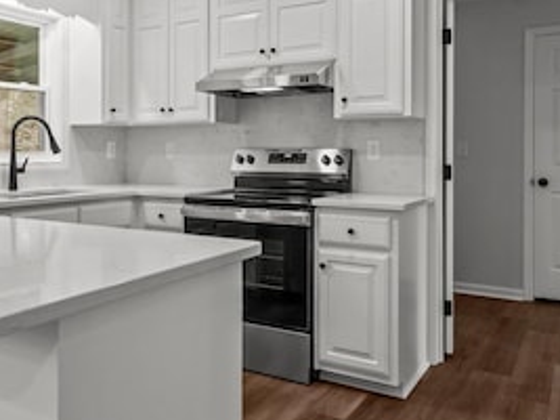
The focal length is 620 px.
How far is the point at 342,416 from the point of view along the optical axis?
2866 millimetres

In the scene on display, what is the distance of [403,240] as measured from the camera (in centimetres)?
320

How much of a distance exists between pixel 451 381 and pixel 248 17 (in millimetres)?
2285

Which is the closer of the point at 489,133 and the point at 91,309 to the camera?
the point at 91,309

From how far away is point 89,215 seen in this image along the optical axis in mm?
3304

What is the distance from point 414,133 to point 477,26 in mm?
2066

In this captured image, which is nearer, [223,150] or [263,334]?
[263,334]

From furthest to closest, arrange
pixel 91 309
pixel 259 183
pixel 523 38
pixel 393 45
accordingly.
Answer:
1. pixel 523 38
2. pixel 259 183
3. pixel 393 45
4. pixel 91 309

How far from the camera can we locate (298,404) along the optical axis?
2973 mm

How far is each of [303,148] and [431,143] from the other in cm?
75

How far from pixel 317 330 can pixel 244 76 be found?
4.85 ft

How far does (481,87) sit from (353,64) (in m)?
2.19

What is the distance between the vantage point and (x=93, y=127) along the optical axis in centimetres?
415

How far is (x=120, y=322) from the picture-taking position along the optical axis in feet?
3.74

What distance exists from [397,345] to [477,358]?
886 millimetres

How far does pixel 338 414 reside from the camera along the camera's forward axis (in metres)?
2.89

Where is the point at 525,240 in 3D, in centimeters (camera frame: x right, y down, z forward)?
(184, 21, 514)

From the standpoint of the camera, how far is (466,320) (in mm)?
4549

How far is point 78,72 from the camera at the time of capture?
3922 millimetres

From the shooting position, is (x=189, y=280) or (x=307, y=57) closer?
(x=189, y=280)

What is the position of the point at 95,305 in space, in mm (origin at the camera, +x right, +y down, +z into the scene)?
(-314, 159, 1015)

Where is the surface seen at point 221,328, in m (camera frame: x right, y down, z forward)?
(-0.15, 0.28, 1.49)

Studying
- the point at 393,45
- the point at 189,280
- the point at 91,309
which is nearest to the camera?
the point at 91,309
